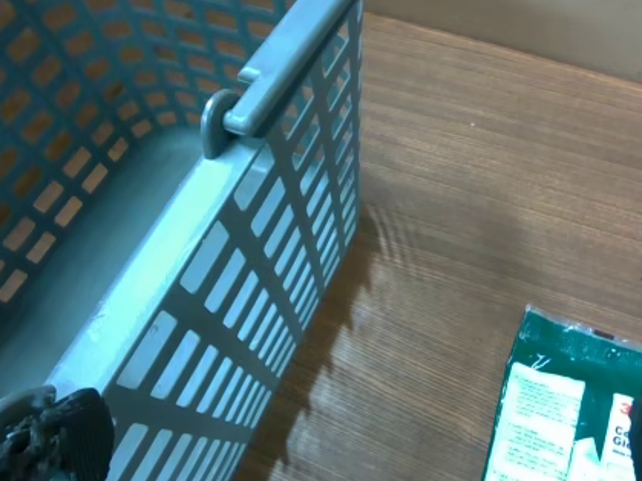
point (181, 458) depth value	0.228 m
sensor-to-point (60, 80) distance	0.394 m
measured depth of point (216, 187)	0.148 m
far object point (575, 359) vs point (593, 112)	Point (593, 112)
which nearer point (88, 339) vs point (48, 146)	Point (88, 339)
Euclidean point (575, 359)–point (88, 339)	0.332 m
